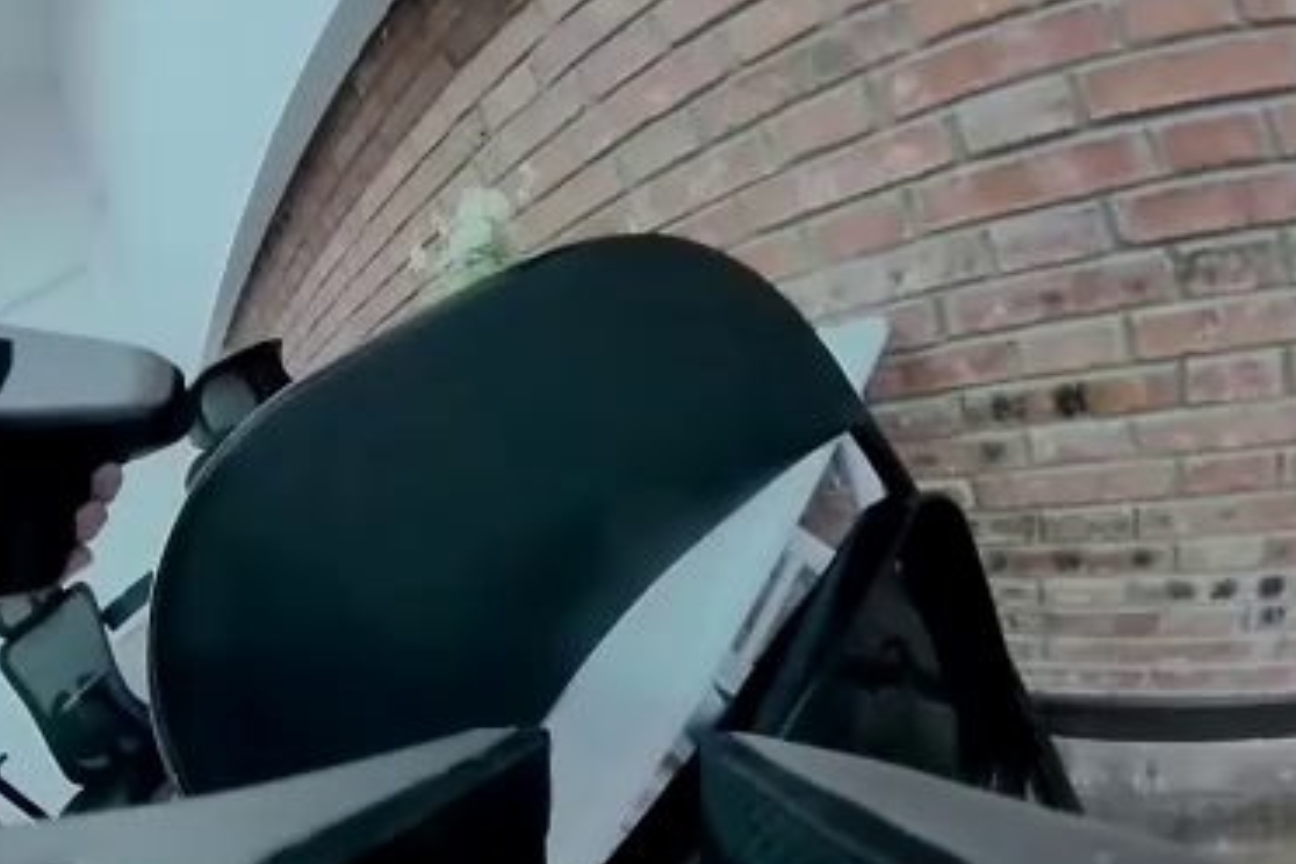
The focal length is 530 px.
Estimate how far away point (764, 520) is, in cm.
31.0
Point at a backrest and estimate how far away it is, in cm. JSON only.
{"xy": [419, 538], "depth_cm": 21.1}
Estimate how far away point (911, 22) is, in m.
0.364
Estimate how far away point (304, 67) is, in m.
0.606
